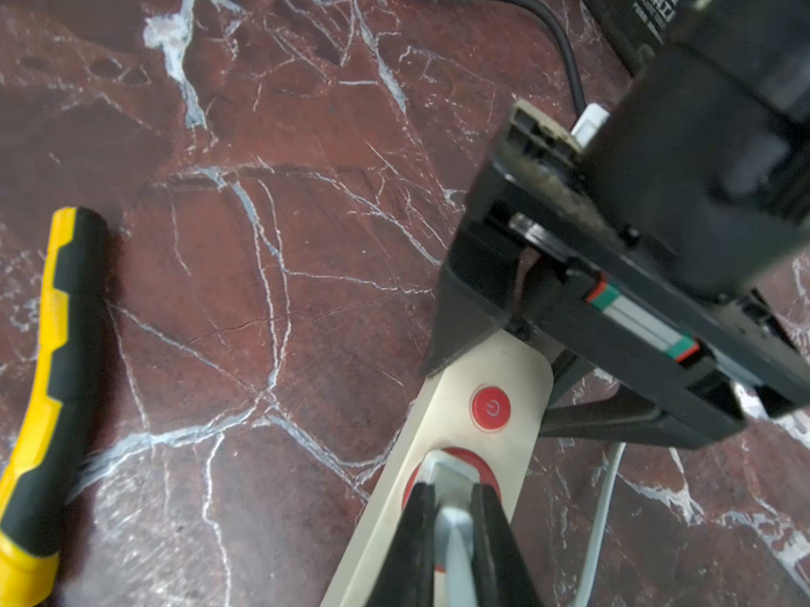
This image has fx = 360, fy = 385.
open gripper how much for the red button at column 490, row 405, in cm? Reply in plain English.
Edge to edge, the red button at column 490, row 405 spans 1.6 cm.

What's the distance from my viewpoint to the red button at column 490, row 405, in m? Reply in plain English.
The distance from the camera to the red button at column 490, row 405 is 0.141 m.

